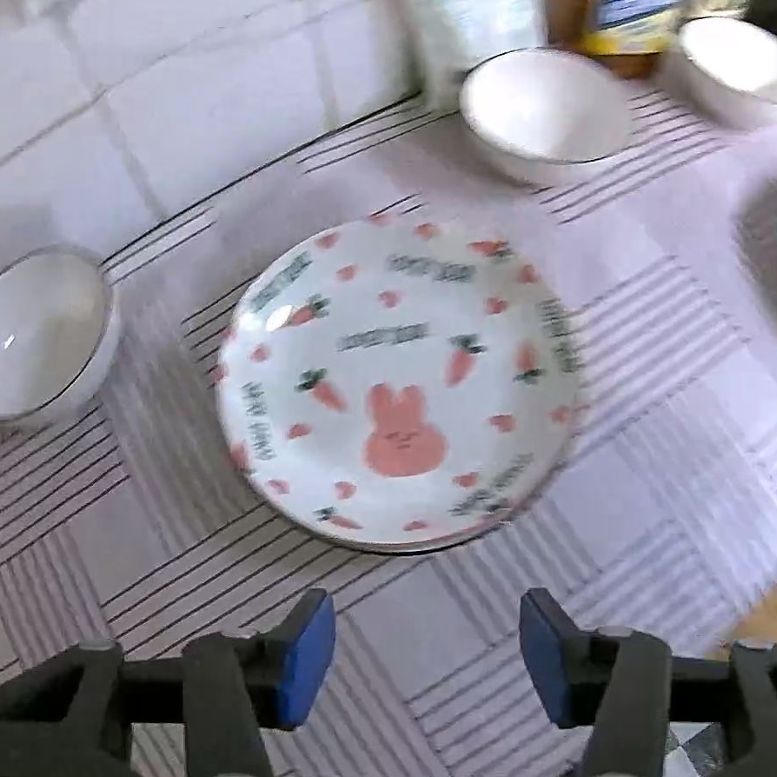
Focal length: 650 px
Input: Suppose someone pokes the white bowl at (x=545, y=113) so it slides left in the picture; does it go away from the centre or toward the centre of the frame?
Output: toward the centre
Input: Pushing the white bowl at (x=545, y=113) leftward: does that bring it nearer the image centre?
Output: yes
